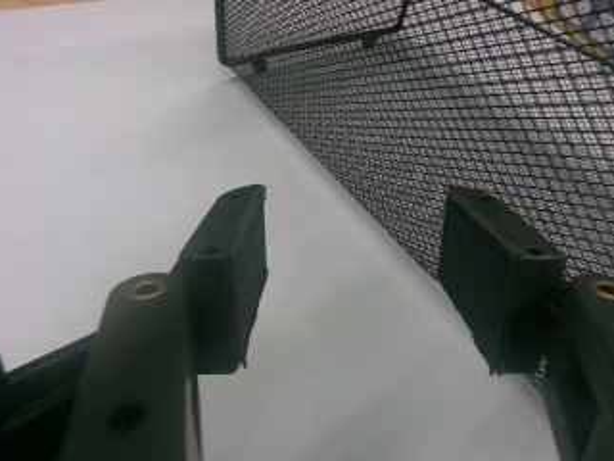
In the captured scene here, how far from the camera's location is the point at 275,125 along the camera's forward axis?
269 mm

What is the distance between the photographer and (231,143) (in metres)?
0.252

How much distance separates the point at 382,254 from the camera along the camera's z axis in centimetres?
20.3

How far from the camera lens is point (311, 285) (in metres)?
0.187

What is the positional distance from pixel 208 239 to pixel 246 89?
23.6 cm

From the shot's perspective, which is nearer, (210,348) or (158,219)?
(210,348)

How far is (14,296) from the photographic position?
16.9cm

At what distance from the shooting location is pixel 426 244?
0.207 m

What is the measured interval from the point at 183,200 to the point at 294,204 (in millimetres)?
57

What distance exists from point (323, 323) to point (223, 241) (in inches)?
4.00

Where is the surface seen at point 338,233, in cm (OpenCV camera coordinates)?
(1.6, 0.1, 21.0)

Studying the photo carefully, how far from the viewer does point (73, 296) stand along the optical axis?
0.171m

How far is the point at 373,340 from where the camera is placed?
0.171m

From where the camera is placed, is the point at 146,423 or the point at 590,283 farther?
the point at 590,283

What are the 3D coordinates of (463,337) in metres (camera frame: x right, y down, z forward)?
(0.067, 0.046, 0.175)

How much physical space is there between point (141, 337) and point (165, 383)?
1.1 cm

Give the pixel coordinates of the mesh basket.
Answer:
(536, 123)

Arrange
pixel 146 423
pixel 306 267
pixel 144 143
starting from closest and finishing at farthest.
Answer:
pixel 146 423 → pixel 306 267 → pixel 144 143
